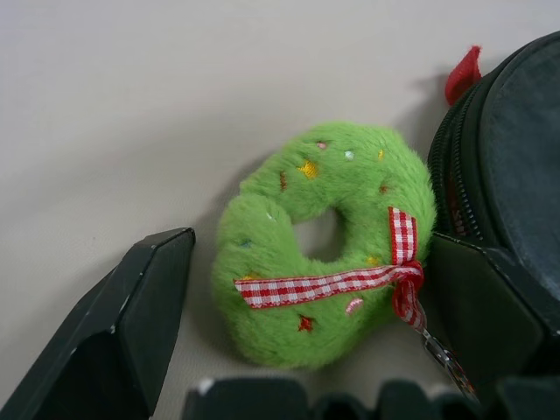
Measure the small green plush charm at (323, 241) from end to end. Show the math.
True size ≈ 6.9 cm
Edges: (310, 367), (337, 123)
Size in pixels = √((337 - 310)² + (367 - 123)²) = 245 px
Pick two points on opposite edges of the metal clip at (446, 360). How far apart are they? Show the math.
True size ≈ 2.0 cm
Edges: (423, 333), (475, 395)
Size in pixels = √((475 - 423)² + (395 - 333)²) = 81 px
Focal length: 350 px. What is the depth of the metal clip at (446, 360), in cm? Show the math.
Distance = focal length × true size / size in pixels = 350 × 2.0 / 81 = 8.6 cm
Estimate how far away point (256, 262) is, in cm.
8.5
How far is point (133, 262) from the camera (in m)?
0.071
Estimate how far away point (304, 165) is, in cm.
9.8
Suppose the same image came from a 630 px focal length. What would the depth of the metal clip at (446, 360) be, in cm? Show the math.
Distance = focal length × true size / size in pixels = 630 × 2.0 / 81 = 15.6 cm
